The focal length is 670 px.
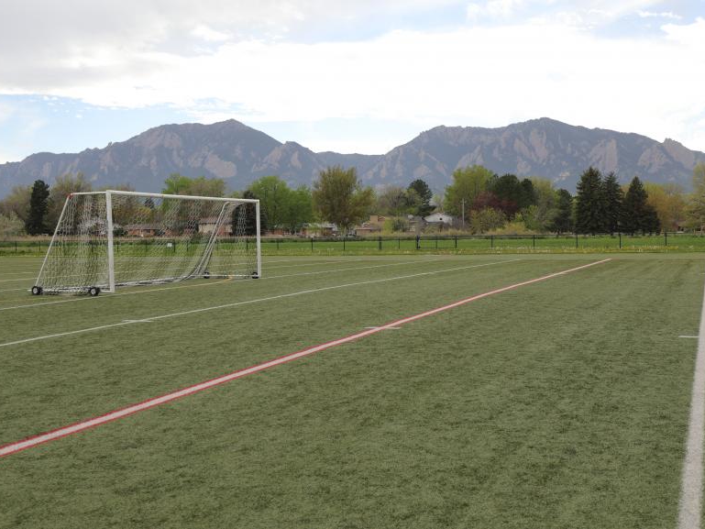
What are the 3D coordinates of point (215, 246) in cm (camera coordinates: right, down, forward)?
(-530, -71, 2596)

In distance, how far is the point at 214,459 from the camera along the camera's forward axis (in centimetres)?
426

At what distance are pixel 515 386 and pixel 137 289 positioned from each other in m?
13.8

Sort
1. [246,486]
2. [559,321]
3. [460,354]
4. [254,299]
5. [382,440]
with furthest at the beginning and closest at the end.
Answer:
[254,299] > [559,321] > [460,354] > [382,440] > [246,486]

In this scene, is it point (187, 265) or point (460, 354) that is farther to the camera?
point (187, 265)

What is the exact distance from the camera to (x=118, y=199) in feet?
62.8

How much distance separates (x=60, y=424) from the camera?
511 cm

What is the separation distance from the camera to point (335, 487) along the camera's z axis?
149 inches

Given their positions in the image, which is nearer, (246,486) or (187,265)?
(246,486)

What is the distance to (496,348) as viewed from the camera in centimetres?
813

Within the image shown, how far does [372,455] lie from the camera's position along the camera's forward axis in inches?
170

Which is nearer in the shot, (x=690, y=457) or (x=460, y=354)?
(x=690, y=457)

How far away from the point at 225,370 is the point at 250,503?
140 inches

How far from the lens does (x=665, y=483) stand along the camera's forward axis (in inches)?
150

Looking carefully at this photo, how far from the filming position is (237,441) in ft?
15.2

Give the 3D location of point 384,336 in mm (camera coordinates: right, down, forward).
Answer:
(438, 979, 9174)

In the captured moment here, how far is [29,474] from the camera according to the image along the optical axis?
13.3 feet

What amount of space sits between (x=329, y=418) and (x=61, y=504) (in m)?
2.11

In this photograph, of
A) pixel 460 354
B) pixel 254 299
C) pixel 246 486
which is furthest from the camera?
pixel 254 299

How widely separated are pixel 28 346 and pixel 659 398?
750 centimetres

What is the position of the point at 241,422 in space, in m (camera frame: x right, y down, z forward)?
(-0.85, 1.20, 5.12)

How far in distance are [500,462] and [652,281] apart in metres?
15.3

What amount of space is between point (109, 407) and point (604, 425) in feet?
13.0
